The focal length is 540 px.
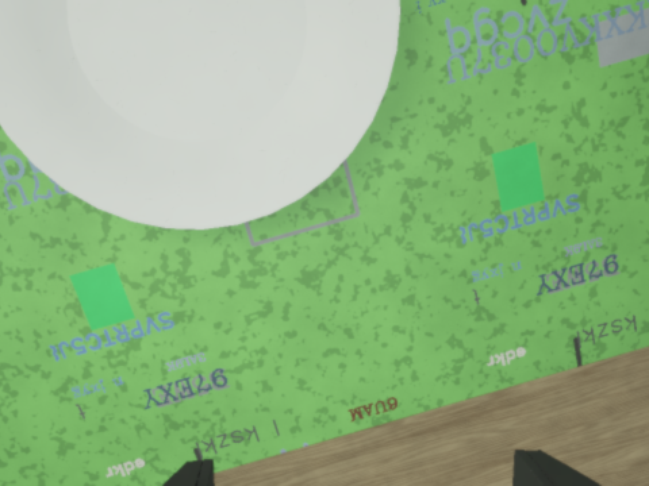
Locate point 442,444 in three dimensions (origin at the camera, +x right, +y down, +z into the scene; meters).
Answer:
(0.270, 0.464, 1.255)

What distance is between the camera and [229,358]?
369 mm

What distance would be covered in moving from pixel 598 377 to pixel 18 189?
4.203ft

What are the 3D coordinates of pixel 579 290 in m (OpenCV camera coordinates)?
(0.179, 0.034, 0.388)

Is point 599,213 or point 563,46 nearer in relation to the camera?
point 563,46

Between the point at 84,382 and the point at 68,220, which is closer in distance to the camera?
the point at 68,220

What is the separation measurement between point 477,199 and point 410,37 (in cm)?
11.2

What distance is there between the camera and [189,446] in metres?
0.382

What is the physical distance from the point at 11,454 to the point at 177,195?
0.223m

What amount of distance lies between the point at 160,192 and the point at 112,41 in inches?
3.56

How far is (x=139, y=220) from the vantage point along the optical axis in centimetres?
31.5

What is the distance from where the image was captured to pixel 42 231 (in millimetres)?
333

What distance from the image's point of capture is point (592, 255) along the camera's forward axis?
15.04 inches

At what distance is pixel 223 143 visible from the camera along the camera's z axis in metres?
0.328

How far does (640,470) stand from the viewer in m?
1.337

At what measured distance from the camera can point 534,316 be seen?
38.9 cm

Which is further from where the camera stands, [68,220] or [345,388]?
[345,388]
